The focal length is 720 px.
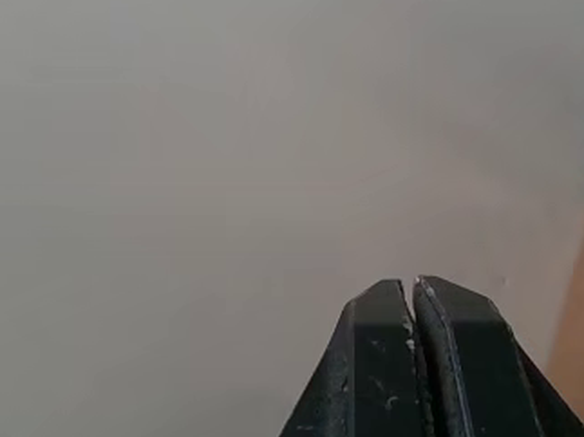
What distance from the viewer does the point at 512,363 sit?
6.9 cm

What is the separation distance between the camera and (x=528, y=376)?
0.222 ft

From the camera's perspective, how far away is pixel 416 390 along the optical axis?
6.7 centimetres

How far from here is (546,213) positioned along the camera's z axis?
160mm

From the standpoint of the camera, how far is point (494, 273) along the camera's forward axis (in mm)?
144
